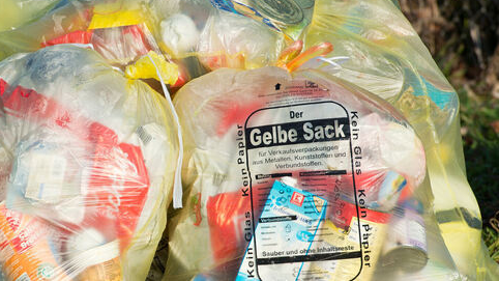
At what distance from the camera does the white plastic bag handle at (x=180, y=139) appear?

1.53 m

How far from the camera would you say the surface at (x=90, y=222) is?

1.45 m

the surface at (x=28, y=130) further than 1.1 m from cam

yes

Find the depth of the surface at (x=165, y=123).

1.54 m

depth from camera for the surface at (x=23, y=132)

1.49 m

